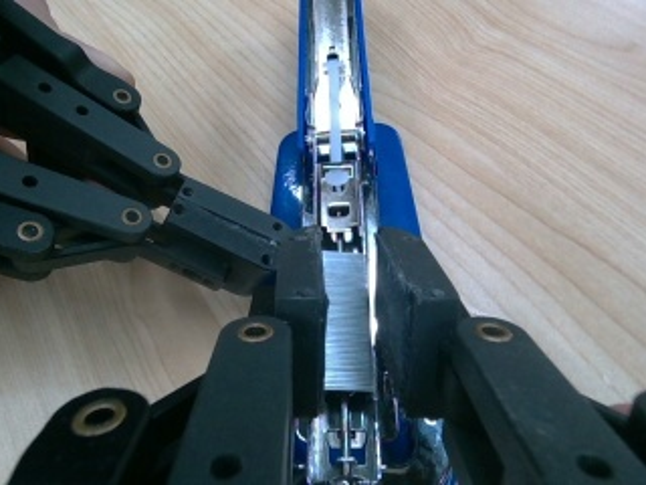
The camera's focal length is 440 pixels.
Guess how far point (319, 453) is from the lens. [inches]

3.3

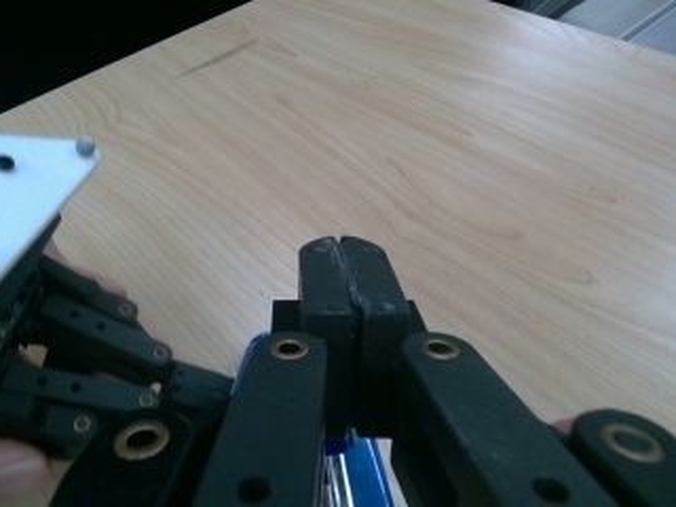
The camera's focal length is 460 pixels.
Guess how far point (410, 282) is from the lens. [inches]

9.8

